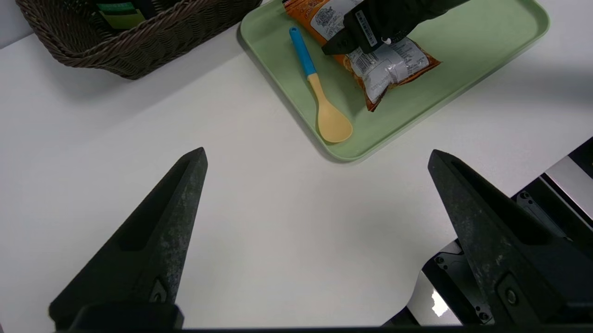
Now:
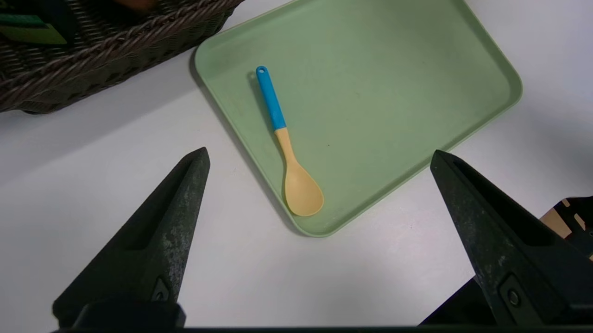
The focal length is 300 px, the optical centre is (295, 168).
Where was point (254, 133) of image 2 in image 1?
[290, 81]
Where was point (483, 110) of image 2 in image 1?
[508, 46]
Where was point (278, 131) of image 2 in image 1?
[309, 77]
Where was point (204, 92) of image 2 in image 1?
[249, 54]
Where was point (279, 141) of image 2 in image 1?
[311, 85]
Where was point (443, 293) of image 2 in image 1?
hidden
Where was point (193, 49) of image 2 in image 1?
[240, 21]
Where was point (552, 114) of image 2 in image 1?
[590, 43]
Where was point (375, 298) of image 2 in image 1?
[405, 214]
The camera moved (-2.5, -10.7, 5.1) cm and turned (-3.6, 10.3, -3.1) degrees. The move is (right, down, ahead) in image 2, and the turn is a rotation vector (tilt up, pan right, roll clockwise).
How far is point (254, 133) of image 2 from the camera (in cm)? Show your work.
Match in image 1: (290, 81)
Lens distortion: small
Corrected for the turn = (290, 81) rotated by (3.6, -10.3, 3.1) degrees = (240, 57)
Shift in y = 57 − 133 = -76 px
Pixels from centre = 57 − 168 = -111 px
Depth = (focal length × move down − pixels from centre × move ahead) / shift = (300 × (-10.7) − (-111) × 5.1) / (-76) = (-3210 − (-566.1)) / (-76) = -2643.9 / (-76) = 34.8 cm
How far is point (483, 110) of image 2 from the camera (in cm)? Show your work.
Match in image 1: (508, 46)
Lens distortion: small
Corrected for the turn = (508, 46) rotated by (3.6, -10.3, 3.1) degrees = (445, 47)
Shift in y = 47 − 110 = -63 px
Pixels from centre = 47 − 168 = -121 px
Depth = (focal length × move down − pixels from centre × move ahead) / shift = (300 × (-10.7) − (-121) × 5.1) / (-63) = (-3210 − (-617.1)) / (-63) = -2592.9 / (-63) = 41.2 cm
